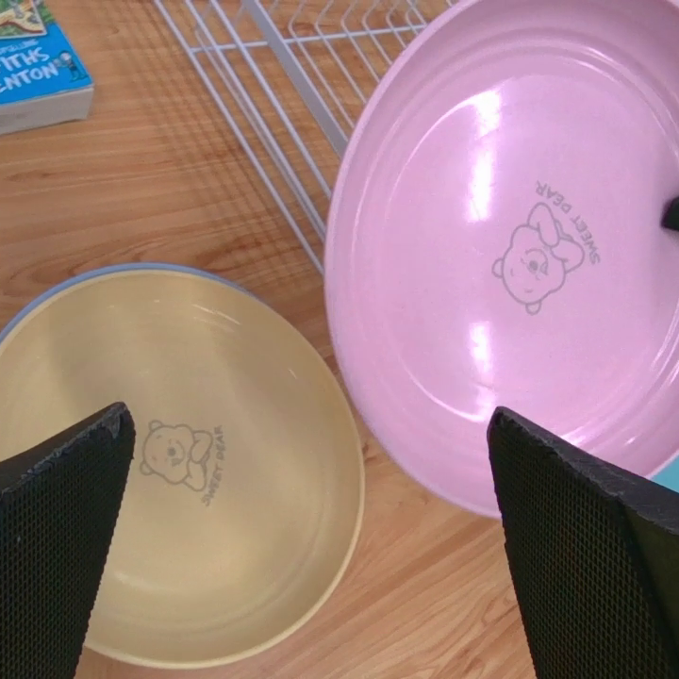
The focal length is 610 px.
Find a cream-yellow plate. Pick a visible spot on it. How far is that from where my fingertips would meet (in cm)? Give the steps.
Where the fingertips would meet: pixel (308, 423), depth: about 14.9 cm
Cream-yellow plate: pixel (145, 336), depth: about 35.2 cm
Forward = object depth - fingertip depth = 35.2 - 14.9 = 20.3 cm
Right of the fingertips: about -9.4 cm
Down from the fingertips: about -2.4 cm
Distance = sqrt(forward^2 + right^2 + down^2) = sqrt(20.3^2 + (-9.4)^2 + (-2.4)^2) = 22.5 cm
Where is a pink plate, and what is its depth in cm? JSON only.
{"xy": [560, 109], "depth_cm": 23.2}
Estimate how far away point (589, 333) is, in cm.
25.4
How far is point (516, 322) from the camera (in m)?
0.243
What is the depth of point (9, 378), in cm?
29.1
